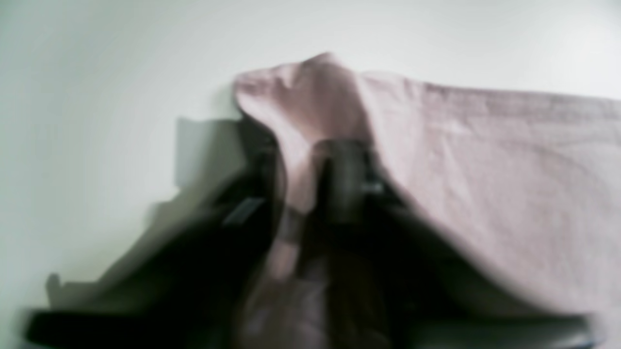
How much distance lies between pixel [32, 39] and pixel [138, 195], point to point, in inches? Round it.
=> 3 in
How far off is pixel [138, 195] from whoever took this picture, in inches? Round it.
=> 4 in
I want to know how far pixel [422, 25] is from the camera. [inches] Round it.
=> 5 in
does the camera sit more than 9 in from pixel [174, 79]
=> No
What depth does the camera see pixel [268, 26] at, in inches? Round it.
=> 5 in
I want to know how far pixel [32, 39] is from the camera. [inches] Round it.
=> 4 in
